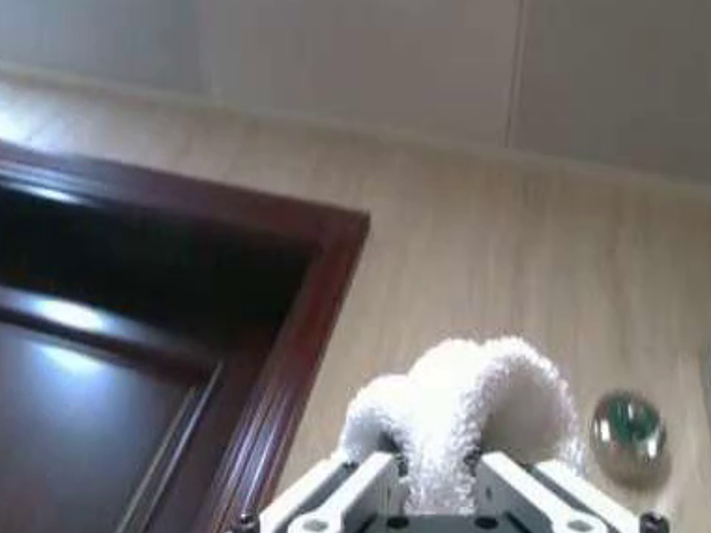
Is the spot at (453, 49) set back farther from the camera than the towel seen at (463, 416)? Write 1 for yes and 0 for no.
1
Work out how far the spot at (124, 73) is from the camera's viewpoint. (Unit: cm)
About 130.4 centimetres from the camera.
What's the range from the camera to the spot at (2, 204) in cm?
I'd estimate 111.2 centimetres.
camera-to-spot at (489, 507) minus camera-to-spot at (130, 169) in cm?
Around -93.1 centimetres, I think.
